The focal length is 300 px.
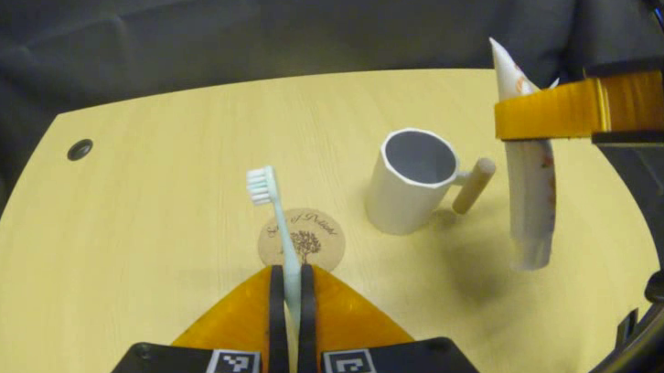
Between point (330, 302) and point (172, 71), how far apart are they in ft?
1.986

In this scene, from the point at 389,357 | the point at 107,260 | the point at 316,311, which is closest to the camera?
the point at 389,357

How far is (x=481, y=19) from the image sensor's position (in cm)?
50.3

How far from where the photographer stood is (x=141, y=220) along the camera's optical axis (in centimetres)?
30.4

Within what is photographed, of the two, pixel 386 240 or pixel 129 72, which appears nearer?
pixel 386 240

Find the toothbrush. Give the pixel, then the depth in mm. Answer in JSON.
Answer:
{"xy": [290, 263], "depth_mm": 135}

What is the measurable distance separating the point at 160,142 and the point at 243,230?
0.229 meters

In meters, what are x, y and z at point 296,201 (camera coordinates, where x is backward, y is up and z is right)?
(-0.343, -0.021, -0.041)

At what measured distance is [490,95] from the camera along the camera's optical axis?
1.780 ft

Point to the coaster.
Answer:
(315, 237)

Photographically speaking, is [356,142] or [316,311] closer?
[316,311]

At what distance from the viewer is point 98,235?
0.283 meters

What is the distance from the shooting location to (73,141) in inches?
15.11

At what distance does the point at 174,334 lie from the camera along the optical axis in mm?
228

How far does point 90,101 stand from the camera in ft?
1.583

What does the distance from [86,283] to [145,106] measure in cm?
38.7

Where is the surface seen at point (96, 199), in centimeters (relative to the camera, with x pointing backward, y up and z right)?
(-31.6, -3.4, -32.8)

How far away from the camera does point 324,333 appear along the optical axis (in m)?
0.089

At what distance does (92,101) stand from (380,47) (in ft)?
2.244
